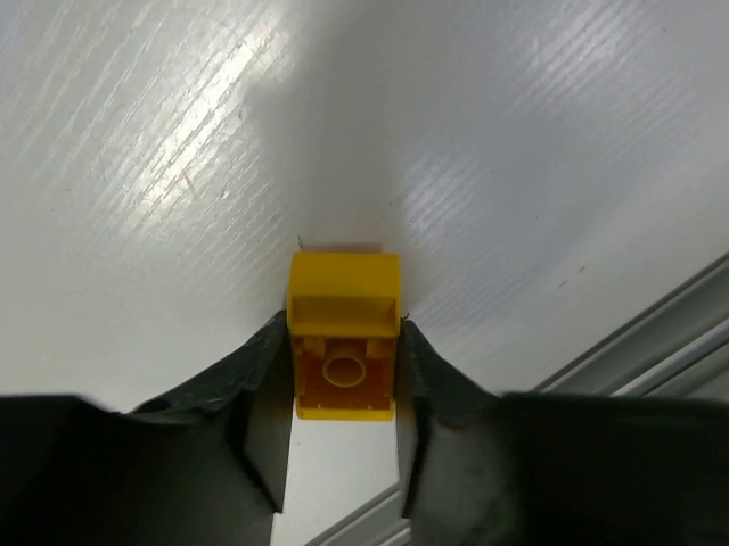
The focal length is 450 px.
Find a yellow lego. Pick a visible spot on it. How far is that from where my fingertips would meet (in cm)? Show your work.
Where the fingertips would meet: at (346, 327), depth ≈ 14.9 cm
Yellow lego: at (343, 313), depth ≈ 12.4 cm
Forward = object depth - fingertip depth = 12.4 - 14.9 = -2.5 cm
Right of the fingertips ≈ 0.0 cm
Down from the fingertips ≈ -0.7 cm
Total distance = sqrt(forward^2 + right^2 + down^2) = sqrt((-2.5)^2 + 0.0^2 + (-0.7)^2) = 2.6 cm
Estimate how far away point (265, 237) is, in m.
0.13
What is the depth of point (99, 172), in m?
0.12
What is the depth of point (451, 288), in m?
0.15
